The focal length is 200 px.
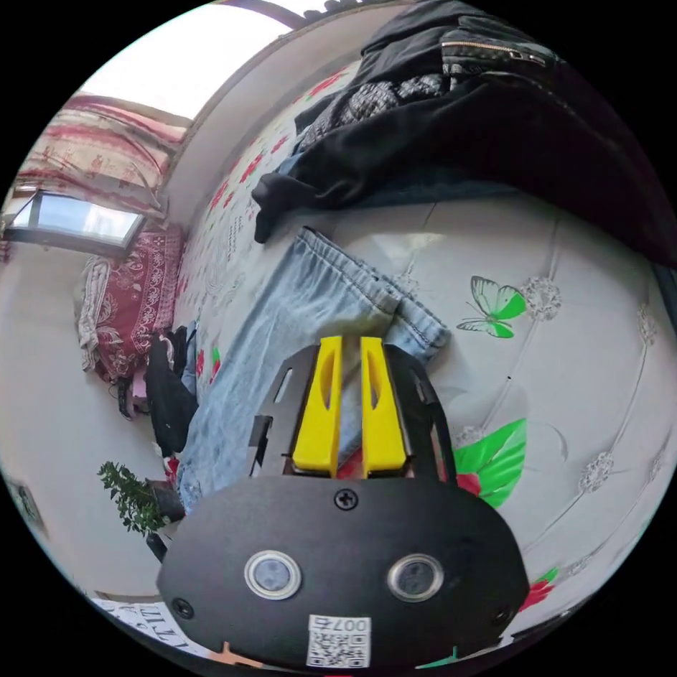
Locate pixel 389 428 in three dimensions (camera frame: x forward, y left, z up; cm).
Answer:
(6.8, -1.9, -3.3)

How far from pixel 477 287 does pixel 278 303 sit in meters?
0.225

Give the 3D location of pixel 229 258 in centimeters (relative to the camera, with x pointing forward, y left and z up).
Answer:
(43.5, 26.8, 19.7)

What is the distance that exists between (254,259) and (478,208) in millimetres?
348

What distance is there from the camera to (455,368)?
4.98 inches

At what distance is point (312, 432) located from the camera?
68 millimetres

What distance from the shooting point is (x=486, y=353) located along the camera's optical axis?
115 millimetres

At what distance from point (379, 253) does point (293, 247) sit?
5.17 inches

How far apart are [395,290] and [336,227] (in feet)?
0.396

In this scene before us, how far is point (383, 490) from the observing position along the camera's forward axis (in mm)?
45

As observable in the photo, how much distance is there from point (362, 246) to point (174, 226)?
64.46 inches

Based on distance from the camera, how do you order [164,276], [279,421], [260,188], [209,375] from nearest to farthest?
[279,421] < [260,188] < [209,375] < [164,276]

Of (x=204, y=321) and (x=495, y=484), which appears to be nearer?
(x=495, y=484)

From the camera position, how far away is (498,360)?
0.109 meters

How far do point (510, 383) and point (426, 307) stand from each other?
0.269 feet

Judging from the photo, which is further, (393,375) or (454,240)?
(454,240)

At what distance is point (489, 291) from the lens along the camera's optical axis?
117 millimetres

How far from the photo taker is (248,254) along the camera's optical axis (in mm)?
363

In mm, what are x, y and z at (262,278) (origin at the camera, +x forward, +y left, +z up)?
(306, 123, 97)

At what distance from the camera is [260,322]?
27.6 cm

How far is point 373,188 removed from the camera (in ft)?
0.519

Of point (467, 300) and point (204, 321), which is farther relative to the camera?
point (204, 321)

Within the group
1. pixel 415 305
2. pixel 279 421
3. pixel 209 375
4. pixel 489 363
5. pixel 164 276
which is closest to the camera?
pixel 279 421
